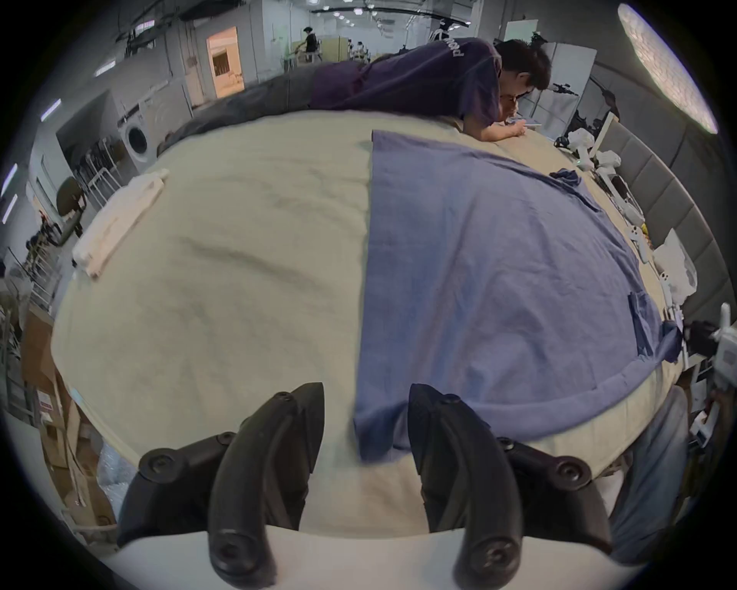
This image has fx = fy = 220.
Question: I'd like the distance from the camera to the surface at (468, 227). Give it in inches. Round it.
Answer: 9 inches.

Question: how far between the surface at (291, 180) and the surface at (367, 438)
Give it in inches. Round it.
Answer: 12 inches.

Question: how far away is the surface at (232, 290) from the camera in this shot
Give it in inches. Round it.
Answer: 7 inches.

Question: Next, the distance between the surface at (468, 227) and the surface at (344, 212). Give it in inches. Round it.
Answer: 6 inches.

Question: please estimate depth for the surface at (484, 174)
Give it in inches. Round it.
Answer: 12 inches.

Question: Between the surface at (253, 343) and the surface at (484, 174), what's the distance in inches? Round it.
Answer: 16 inches.

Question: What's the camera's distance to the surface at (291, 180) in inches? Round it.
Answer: 10 inches.

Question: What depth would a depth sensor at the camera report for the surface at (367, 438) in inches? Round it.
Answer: 5 inches.

